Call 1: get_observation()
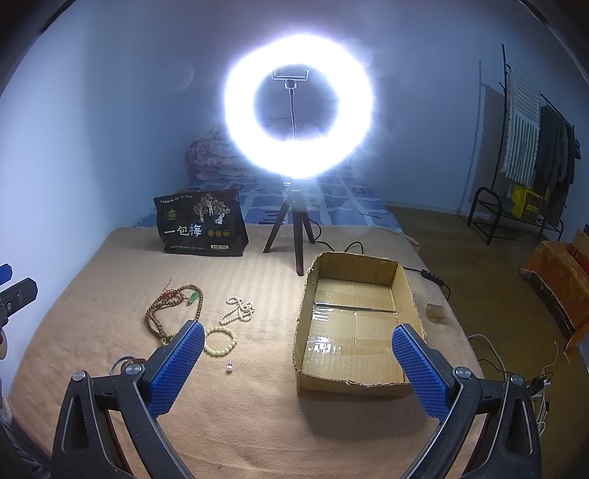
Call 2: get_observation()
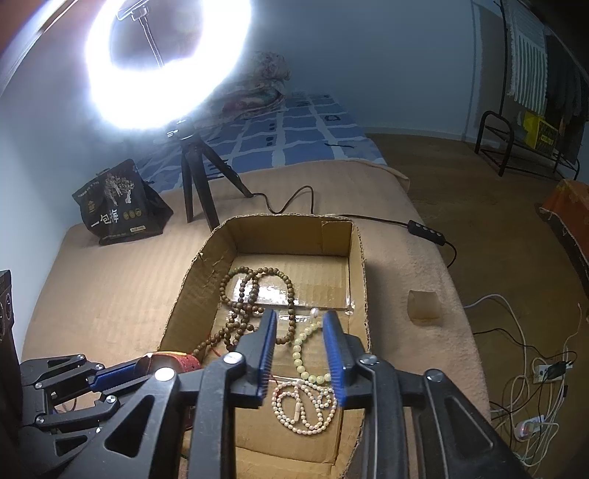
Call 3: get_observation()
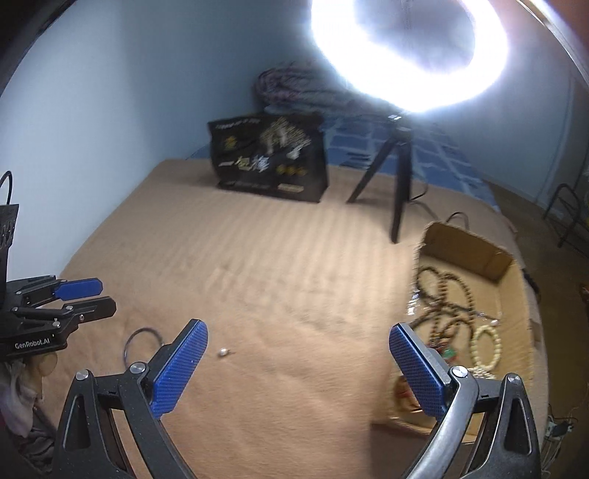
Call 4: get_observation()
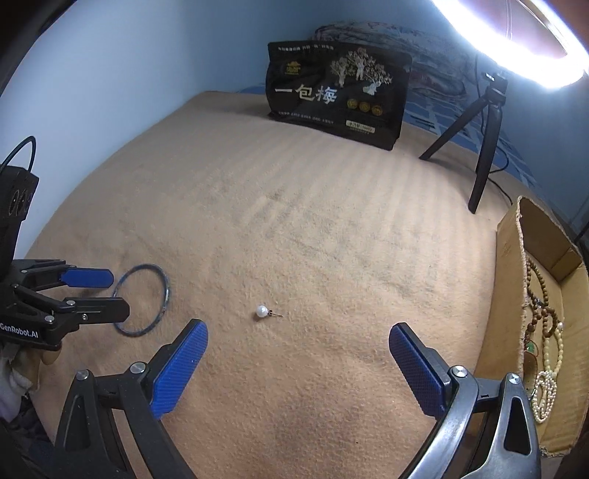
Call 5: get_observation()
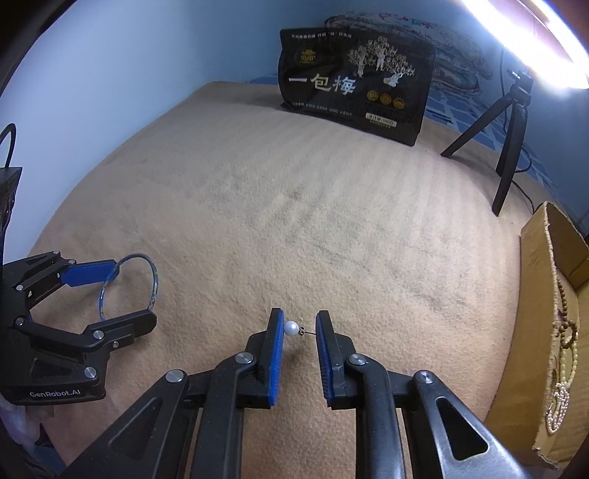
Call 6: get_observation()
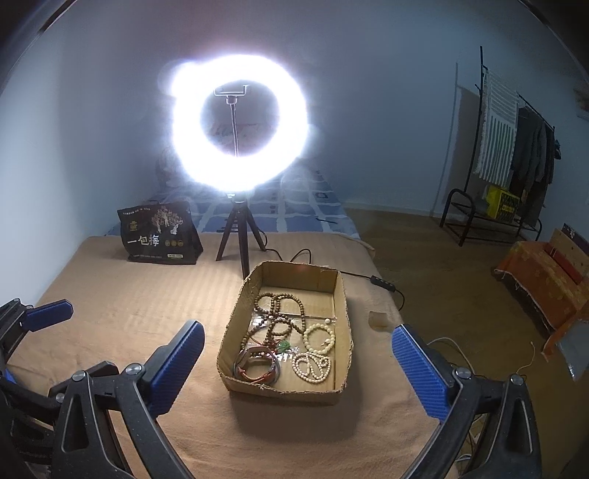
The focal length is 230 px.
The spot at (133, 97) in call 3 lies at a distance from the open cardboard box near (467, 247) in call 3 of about 83.3 cm.
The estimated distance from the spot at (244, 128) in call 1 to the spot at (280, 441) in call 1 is 51.3 cm.
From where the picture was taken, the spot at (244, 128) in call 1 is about 38.4 cm away.
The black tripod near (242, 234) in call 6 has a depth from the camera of 49.1 cm.
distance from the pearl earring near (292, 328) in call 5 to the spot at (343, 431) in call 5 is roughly 7.4 cm
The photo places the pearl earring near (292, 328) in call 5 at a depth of 12.4 cm.
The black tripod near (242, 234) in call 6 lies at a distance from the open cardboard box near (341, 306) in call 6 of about 26.0 cm.
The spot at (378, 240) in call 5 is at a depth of 18.0 cm.
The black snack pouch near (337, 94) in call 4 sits 28.6 cm from the camera.
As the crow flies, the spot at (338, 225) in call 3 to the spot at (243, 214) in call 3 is 17.1 cm.
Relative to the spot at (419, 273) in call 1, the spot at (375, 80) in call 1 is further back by 74.2 cm.
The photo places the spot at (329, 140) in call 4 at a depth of 31.1 cm.
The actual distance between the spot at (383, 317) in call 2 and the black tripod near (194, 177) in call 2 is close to 31.2 cm.
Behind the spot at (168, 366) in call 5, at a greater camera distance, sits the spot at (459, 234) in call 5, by 5.5 cm.
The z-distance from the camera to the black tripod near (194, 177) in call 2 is 29.3 cm.
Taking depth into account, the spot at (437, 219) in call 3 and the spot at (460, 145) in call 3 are 134.1 cm apart.
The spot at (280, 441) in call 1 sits 21.0 cm from the camera.
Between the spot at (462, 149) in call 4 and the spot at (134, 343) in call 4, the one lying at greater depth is the spot at (462, 149) in call 4.
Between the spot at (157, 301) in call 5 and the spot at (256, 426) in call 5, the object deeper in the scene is the spot at (157, 301) in call 5.
